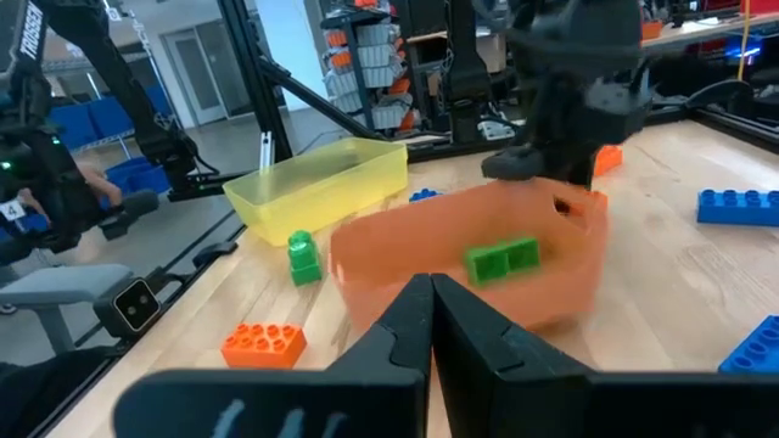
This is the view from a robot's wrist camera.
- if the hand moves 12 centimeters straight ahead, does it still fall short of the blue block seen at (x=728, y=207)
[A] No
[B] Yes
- [B] Yes
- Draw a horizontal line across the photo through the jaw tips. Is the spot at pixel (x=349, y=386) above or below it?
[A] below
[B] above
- [A] below
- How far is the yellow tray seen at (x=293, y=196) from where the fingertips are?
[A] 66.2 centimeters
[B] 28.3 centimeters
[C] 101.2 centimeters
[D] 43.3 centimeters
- [D] 43.3 centimeters
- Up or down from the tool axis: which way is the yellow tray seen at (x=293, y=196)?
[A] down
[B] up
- [A] down
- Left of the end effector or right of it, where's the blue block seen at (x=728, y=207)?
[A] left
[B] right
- [B] right
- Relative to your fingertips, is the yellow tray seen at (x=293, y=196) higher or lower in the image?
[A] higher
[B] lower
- [A] higher
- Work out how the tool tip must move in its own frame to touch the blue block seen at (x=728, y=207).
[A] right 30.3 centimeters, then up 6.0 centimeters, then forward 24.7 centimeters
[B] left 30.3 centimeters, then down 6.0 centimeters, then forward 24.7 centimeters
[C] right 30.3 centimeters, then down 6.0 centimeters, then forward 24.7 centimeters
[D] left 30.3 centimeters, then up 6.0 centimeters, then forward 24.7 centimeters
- [C] right 30.3 centimeters, then down 6.0 centimeters, then forward 24.7 centimeters
